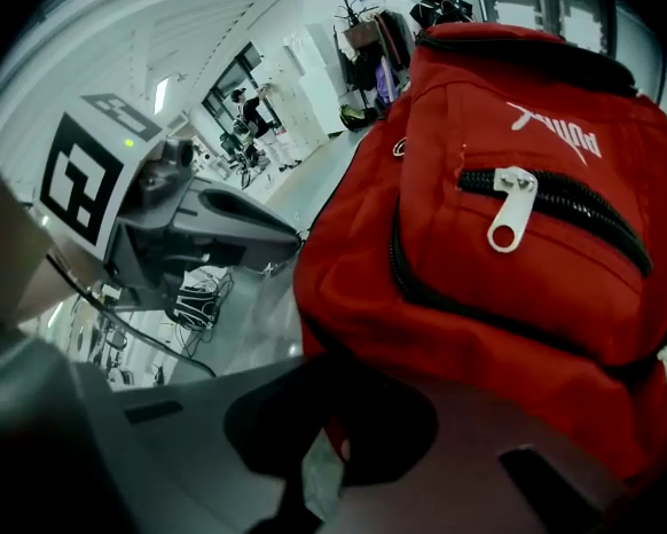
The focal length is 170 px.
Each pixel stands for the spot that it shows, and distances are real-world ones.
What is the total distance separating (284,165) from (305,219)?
82.47 inches

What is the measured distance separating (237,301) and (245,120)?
2578 mm

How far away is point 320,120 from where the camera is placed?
2.22 meters

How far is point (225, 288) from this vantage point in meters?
1.40

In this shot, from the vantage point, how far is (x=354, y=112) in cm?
191.7

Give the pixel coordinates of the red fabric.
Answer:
(331, 429)

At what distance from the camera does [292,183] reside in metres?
2.16

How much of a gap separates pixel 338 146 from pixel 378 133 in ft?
7.96

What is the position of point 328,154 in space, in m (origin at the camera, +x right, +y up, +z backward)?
(-0.074, 1.523, -2.101)

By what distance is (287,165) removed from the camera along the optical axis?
9.189 ft

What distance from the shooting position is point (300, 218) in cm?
147.4

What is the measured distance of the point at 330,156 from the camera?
202.1cm

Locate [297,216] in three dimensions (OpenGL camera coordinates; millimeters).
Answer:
(-331, 467, -1537)

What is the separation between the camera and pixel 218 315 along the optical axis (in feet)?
4.15

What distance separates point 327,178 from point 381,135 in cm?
174.0
